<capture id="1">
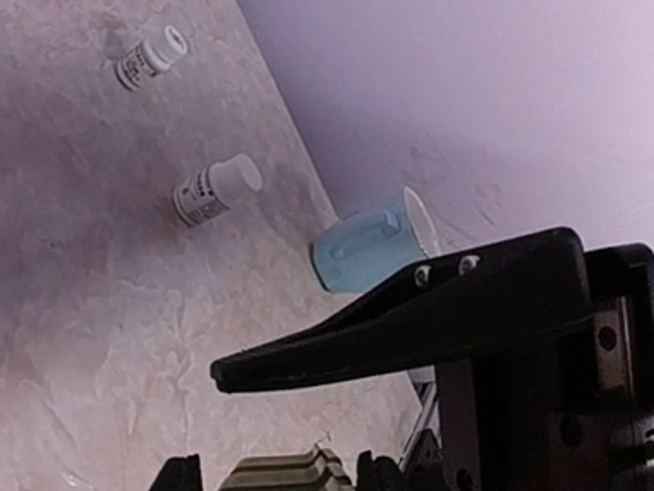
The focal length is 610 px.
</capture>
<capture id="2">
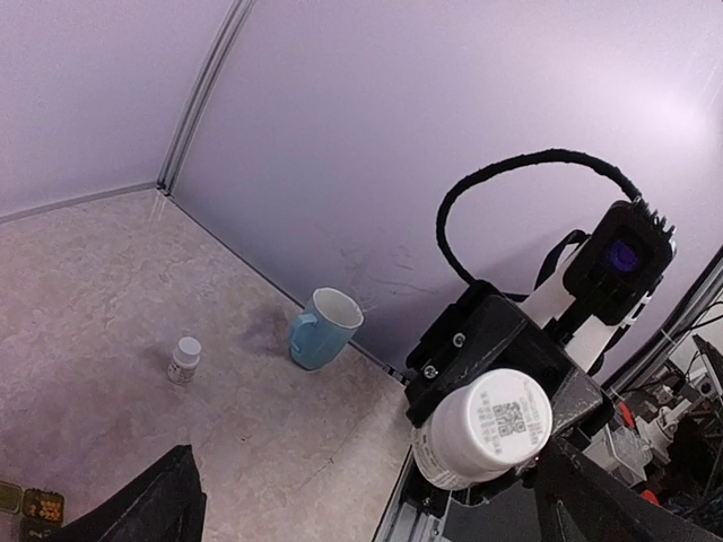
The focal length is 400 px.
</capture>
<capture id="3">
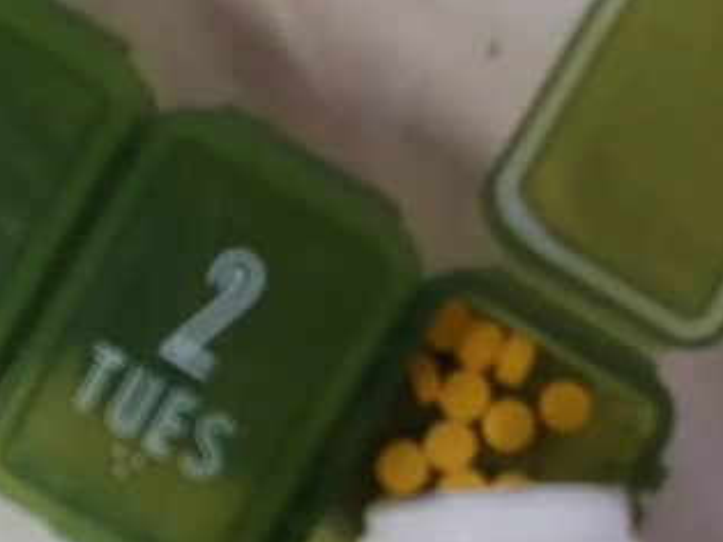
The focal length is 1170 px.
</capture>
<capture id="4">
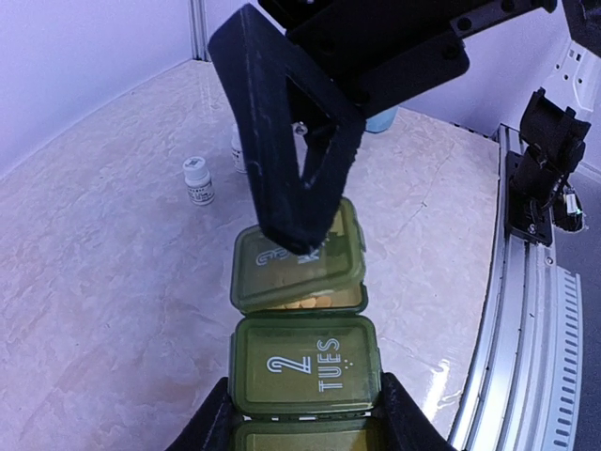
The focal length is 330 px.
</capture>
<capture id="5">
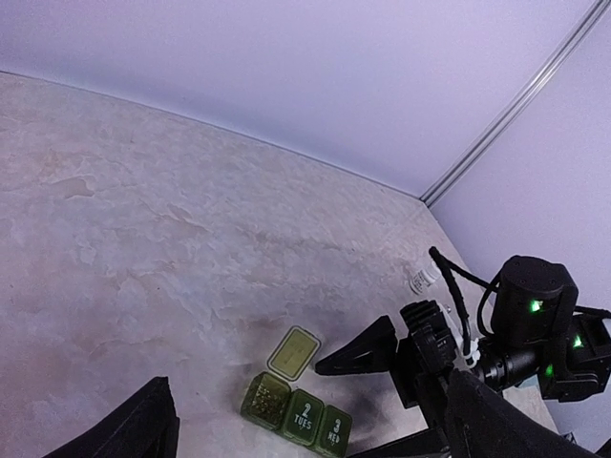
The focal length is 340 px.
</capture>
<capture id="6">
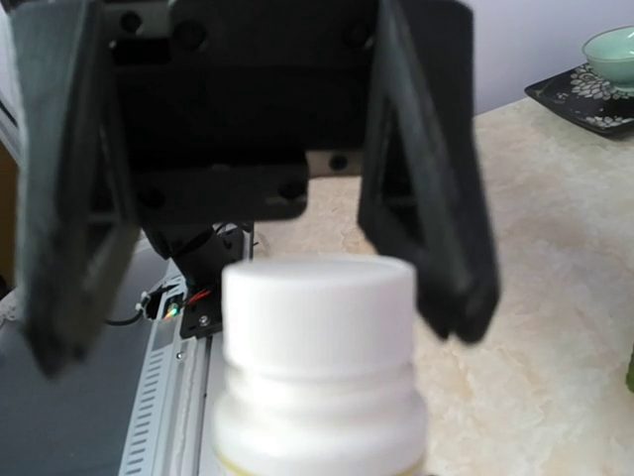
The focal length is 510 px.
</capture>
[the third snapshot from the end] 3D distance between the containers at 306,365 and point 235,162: 361 millimetres.
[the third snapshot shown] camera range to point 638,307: 130 millimetres.
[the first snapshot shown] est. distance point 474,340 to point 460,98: 632 millimetres.
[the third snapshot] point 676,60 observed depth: 129 millimetres.
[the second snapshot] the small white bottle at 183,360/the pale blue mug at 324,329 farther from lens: The pale blue mug.
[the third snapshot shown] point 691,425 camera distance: 133 millimetres.
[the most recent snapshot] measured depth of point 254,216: 144 millimetres.
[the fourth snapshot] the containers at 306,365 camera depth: 83 millimetres.
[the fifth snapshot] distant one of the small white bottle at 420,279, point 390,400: The small white bottle at 420,279.
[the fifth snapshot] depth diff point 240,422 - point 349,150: -460 millimetres.
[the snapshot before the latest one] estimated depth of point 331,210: 522 millimetres.
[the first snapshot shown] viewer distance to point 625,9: 627 millimetres.
